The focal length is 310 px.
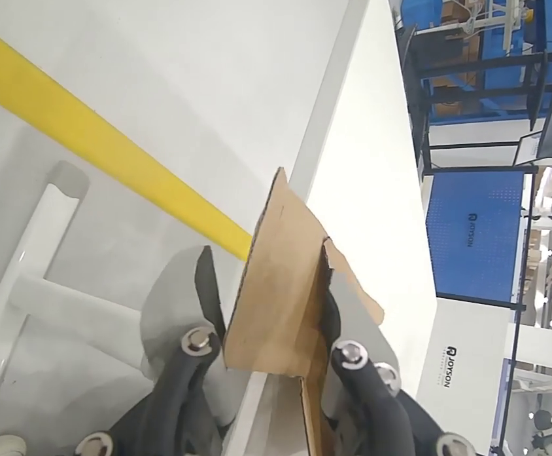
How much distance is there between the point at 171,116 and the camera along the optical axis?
0.837 metres

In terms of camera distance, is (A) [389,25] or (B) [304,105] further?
(B) [304,105]

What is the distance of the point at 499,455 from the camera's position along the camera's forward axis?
92.93 inches

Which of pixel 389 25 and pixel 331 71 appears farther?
pixel 389 25

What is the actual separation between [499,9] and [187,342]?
3.093 m

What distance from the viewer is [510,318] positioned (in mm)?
2874

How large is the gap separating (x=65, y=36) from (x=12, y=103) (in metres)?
0.174

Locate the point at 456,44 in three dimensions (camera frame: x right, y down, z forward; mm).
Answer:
(1165, -1181, 2134)

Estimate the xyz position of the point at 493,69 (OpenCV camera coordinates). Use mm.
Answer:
(1601, -1170, 2402)

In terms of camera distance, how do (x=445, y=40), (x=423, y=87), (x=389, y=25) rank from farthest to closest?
1. (x=423, y=87)
2. (x=445, y=40)
3. (x=389, y=25)

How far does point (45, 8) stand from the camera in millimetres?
591

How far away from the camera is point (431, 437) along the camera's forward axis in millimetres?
66

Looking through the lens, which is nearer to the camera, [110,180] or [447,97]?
[110,180]

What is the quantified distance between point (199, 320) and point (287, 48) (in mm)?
1380

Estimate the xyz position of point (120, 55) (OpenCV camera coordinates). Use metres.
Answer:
(-0.337, -0.372, 0.719)

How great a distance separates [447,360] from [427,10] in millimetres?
2991

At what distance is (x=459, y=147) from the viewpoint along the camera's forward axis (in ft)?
10.602

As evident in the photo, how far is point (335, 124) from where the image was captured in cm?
18.5

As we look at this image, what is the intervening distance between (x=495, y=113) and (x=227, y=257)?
123.34 inches

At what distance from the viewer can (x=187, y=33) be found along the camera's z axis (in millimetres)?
874

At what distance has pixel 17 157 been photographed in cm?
55.1

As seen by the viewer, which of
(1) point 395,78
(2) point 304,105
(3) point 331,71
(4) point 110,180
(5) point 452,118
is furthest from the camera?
(5) point 452,118

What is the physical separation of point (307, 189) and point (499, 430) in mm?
3561
